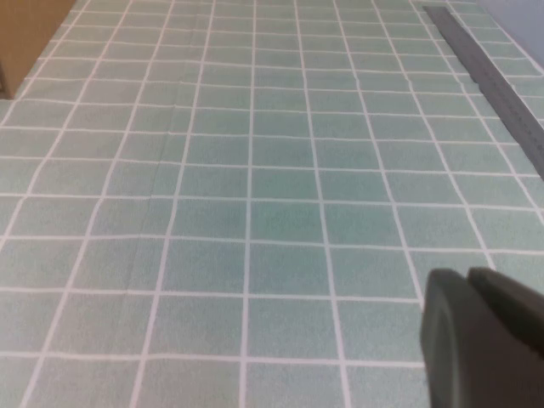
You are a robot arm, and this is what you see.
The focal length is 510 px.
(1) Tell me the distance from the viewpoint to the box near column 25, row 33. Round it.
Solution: The depth is 0.45 m.
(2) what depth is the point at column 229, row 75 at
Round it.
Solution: It's roughly 0.48 m from the lens.
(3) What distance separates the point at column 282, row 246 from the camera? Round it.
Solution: About 0.31 m.
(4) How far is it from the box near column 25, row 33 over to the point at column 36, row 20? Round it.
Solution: It comes to 0.03 m.
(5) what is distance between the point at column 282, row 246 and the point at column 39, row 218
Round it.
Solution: My estimate is 0.15 m.
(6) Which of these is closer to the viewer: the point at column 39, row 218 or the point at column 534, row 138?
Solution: That would be the point at column 39, row 218.
